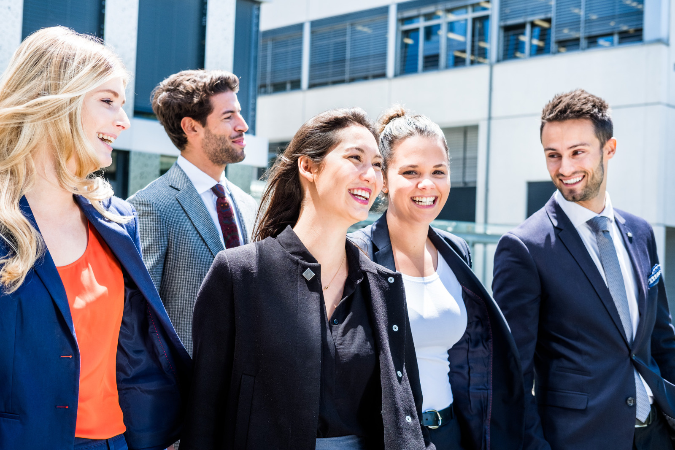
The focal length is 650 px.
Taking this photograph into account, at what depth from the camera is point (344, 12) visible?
16.7 metres

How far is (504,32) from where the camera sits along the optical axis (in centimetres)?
1450

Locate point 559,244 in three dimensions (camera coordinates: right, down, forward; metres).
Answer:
(1.02, 0.09, 2.99)

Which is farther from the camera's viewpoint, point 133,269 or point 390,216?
point 390,216

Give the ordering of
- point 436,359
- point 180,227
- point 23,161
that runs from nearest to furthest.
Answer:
point 23,161 → point 436,359 → point 180,227

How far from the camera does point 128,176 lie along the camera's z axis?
6.77 metres

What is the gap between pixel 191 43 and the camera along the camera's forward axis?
6.59 m

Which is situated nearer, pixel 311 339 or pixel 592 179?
pixel 311 339

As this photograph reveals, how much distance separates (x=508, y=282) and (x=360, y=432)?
118cm

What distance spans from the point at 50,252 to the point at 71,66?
0.59m

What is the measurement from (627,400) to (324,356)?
1.57m

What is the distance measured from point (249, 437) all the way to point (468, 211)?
43.6ft

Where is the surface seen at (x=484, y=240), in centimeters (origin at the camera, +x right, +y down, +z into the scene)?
(179, 19, 791)

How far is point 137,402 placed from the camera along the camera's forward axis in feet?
7.22

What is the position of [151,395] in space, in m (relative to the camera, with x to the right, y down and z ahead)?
(-0.64, 0.59, 2.23)

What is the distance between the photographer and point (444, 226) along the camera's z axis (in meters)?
7.64

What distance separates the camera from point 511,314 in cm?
286

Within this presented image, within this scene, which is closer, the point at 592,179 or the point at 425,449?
the point at 425,449

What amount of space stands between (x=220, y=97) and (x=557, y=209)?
183cm

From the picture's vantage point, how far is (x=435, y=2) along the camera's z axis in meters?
15.3

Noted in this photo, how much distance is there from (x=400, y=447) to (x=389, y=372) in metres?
0.24

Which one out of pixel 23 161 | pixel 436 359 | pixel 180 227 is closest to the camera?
pixel 23 161

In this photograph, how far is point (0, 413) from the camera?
180 centimetres
